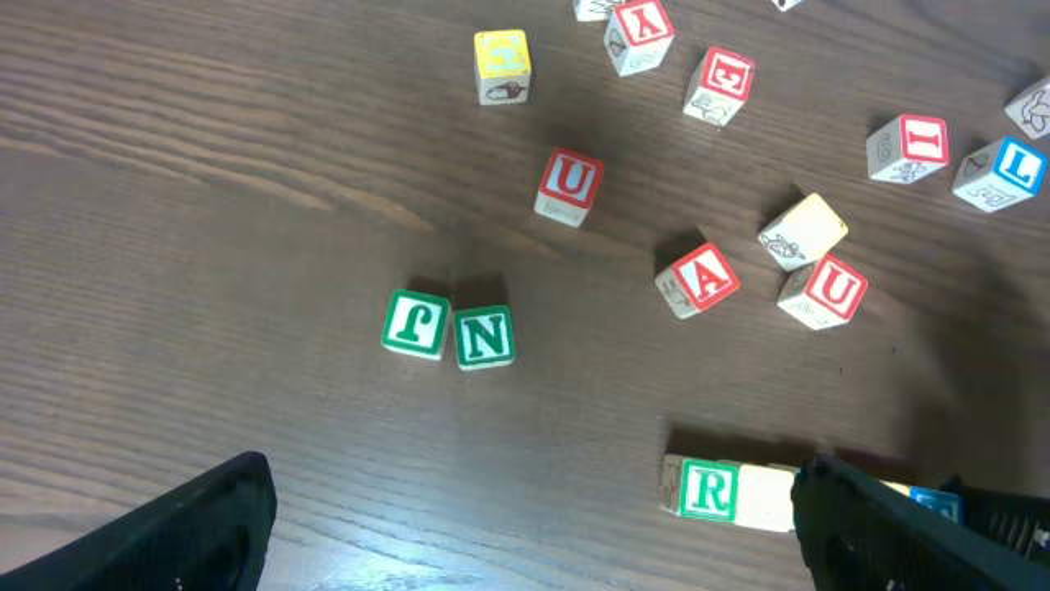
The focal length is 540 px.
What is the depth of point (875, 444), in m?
0.312
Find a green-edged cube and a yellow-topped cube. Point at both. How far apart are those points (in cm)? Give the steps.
Green-edged cube: at (698, 481), depth: about 26.9 cm
Yellow-topped cube: at (501, 58), depth: about 30.6 cm
Offset in the image plane: about 25.2 cm
Depth offset = 30.6 - 26.9 = 3.7 cm
Total distance = sqrt(offset in the image plane^2 + depth offset^2) = sqrt(25.2^2 + 3.7^2) = 25.5 cm
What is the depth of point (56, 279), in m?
0.290
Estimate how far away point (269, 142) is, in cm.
31.6
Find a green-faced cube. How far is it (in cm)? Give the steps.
Position in the image: (417, 312)
Edge pixels: (410, 353), (423, 294)
Size in pixels = sqrt((423 - 410)^2 + (353 - 294)^2) = 60 px
True size: about 3.1 cm
Distance = focal length * true size / size in pixels = 540 * 3.1 / 60 = 27.9 cm
